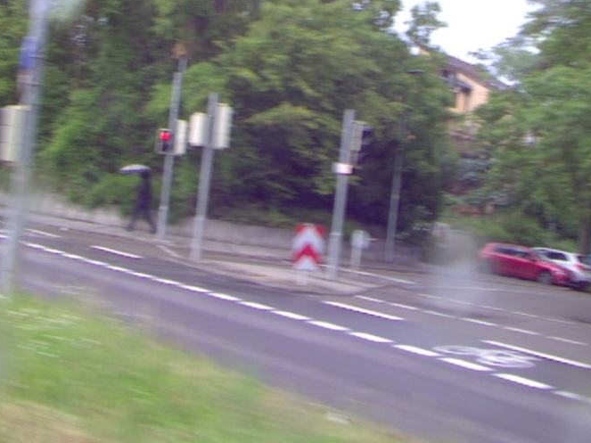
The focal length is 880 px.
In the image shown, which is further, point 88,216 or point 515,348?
point 88,216

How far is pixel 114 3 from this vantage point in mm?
25540

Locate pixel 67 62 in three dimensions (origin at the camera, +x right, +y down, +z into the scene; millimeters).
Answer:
(-7854, -5251, 30154)

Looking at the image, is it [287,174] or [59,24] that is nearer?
[59,24]

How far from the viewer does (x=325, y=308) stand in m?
13.1

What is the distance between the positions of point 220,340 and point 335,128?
16.3m

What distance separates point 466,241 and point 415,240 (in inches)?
471

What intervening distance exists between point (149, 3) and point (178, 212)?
6.33 m

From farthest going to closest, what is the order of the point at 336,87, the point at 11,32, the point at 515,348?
1. the point at 336,87
2. the point at 11,32
3. the point at 515,348

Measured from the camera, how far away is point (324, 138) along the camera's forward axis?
25729 millimetres

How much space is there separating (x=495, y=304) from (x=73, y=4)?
14.9 meters

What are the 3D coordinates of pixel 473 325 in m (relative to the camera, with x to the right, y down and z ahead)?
(2.68, 1.51, 13.26)

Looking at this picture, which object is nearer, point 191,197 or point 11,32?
point 191,197

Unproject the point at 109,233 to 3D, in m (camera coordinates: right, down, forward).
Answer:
(-5.01, 0.28, 23.61)

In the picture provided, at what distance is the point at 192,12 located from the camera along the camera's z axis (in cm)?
2529

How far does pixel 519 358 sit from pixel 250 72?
17.3 meters

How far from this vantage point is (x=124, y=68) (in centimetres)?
2632

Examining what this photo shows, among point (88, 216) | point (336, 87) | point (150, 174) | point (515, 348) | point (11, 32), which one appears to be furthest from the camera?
point (336, 87)

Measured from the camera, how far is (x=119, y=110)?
86.9 ft

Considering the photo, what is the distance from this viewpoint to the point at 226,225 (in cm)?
2500

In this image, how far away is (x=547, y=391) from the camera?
28.3 feet

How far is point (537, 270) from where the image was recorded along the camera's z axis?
35.4 m

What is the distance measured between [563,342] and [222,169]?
14201mm
